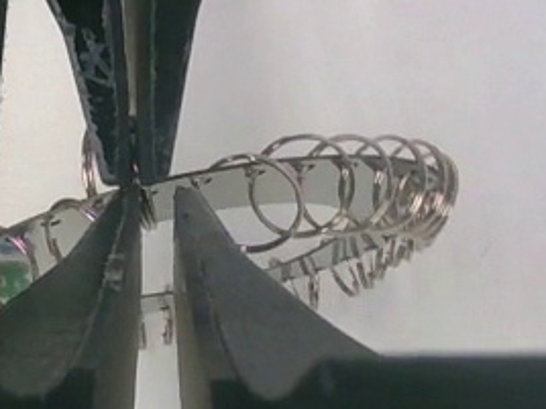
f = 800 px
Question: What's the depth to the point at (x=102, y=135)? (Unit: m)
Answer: 0.132 m

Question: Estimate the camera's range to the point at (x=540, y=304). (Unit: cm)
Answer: 34.1 cm

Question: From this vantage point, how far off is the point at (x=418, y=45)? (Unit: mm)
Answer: 377 mm

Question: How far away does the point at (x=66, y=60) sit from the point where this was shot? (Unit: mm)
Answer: 366 mm

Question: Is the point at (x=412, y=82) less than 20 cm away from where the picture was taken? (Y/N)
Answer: N

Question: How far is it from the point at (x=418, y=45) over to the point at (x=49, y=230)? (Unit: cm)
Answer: 24.7 cm

